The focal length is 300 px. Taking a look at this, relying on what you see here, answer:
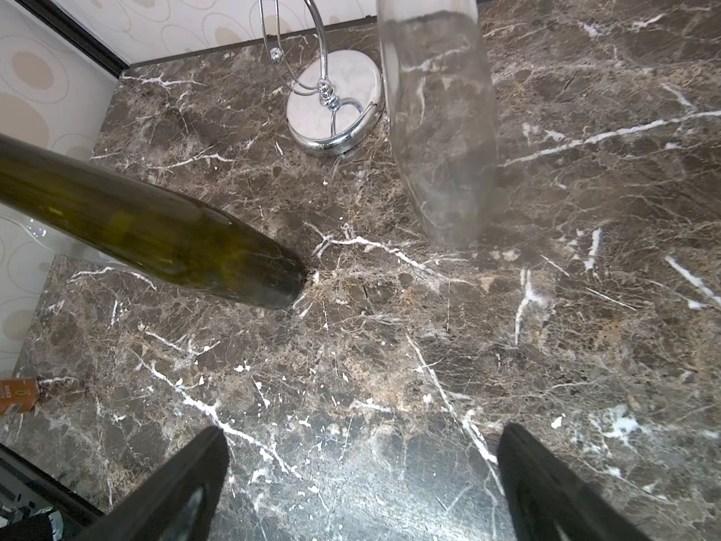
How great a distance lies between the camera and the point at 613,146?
0.296 meters

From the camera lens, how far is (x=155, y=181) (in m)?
0.533

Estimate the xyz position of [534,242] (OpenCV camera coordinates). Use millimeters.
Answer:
(175, -26, 302)

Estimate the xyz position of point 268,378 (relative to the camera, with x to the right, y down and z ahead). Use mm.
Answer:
(-112, 123, 372)

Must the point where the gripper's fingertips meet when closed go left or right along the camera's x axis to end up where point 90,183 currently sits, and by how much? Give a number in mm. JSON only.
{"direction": "left", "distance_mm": 164}

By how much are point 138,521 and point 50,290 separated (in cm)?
74.1

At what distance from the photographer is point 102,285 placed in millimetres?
520

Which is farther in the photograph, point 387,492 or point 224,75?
point 224,75

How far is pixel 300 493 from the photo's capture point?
32.9 cm

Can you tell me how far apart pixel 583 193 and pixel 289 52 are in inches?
18.36

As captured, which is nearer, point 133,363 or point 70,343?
point 133,363

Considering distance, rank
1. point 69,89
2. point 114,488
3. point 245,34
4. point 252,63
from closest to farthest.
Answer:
point 114,488
point 252,63
point 245,34
point 69,89

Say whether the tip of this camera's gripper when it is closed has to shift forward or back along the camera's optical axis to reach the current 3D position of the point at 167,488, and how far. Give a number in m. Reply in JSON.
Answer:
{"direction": "back", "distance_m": 0.027}

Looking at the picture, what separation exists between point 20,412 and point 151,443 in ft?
0.952

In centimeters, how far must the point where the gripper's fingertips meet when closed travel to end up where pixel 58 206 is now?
20.8

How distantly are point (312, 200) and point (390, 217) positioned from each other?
11.4 cm

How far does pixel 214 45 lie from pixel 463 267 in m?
0.629

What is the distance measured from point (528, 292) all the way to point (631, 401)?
111 millimetres

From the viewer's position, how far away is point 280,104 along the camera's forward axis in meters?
0.470

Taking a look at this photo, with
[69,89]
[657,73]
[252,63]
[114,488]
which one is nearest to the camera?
[657,73]

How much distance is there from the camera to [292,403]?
35.4 cm

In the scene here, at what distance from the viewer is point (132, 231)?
0.202 m

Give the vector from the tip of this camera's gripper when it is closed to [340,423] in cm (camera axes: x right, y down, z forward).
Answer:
(-2.3, 10.5, 23.5)

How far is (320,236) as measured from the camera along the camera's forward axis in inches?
15.40

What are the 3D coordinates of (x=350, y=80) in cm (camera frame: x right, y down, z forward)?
(-1.3, -23.6, 40.2)

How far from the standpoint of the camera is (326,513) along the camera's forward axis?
31.5 cm
